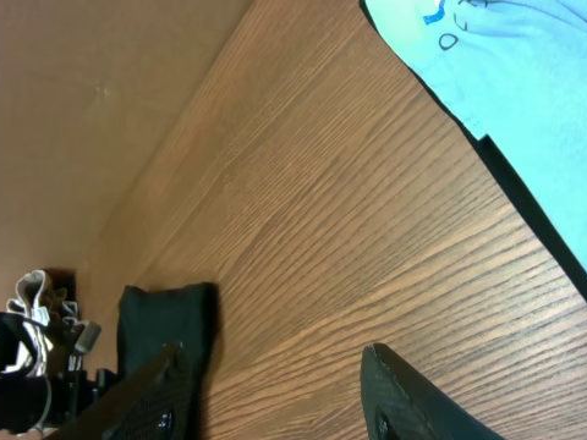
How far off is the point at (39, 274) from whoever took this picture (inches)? 30.5 inches
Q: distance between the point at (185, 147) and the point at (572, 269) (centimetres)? 47.1 centimetres
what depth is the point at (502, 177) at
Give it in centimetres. 26.4 centimetres
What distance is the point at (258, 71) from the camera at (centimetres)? 45.9 centimetres
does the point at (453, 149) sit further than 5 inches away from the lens yes
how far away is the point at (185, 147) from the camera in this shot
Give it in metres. 0.558 metres
